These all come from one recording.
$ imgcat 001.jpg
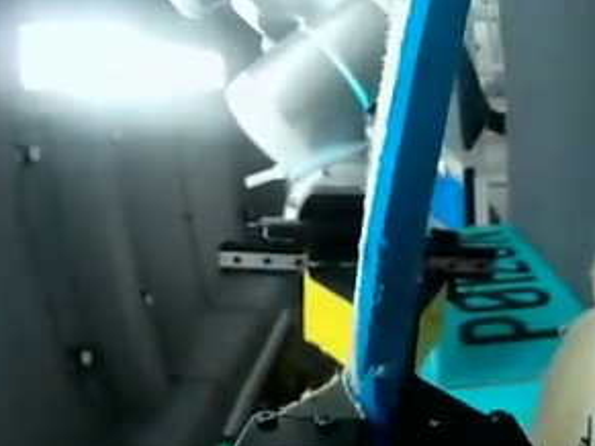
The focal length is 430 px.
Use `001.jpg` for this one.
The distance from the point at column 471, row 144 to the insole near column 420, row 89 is 4.0 feet.
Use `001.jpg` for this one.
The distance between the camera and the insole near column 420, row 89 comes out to 0.2 feet.
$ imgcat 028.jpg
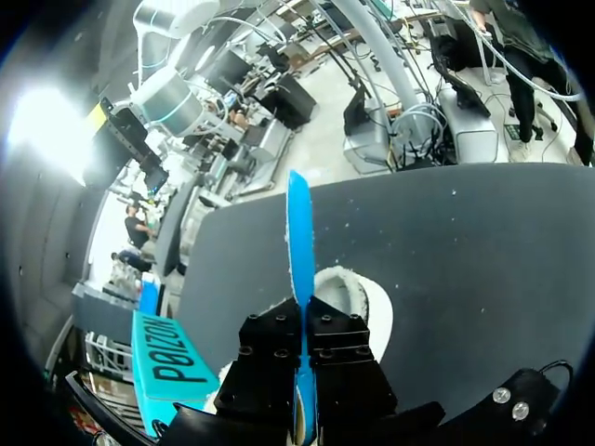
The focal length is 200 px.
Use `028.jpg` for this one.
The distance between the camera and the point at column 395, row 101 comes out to 4.0 feet.
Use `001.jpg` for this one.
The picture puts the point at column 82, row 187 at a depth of 9.4 feet.
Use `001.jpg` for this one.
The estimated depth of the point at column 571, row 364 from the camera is 0.4 feet.
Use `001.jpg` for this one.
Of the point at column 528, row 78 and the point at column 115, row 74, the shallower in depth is the point at column 528, row 78.
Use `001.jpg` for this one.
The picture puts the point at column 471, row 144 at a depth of 3.8 feet.
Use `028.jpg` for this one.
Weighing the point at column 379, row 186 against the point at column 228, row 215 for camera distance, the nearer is the point at column 379, row 186.
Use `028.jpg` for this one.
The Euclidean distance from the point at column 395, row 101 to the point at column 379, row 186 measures 5.1 feet.
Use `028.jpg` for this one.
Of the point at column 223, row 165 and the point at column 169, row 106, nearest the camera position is the point at column 169, row 106.
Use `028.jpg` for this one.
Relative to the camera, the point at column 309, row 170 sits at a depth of 5.1 feet.
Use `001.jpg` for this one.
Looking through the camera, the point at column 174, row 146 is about 13.4 feet away.
